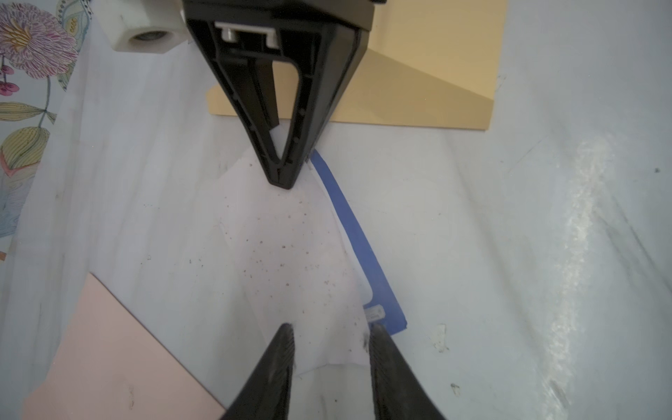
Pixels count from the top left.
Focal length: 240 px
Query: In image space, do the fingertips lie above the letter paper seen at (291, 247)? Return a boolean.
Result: False.
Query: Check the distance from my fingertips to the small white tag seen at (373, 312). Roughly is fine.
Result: 2 inches, roughly.
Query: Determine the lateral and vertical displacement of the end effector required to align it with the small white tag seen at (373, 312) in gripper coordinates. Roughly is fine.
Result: You'd move 1 inch to the right and 1 inch down.
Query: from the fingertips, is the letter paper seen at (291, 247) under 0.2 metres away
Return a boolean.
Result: true
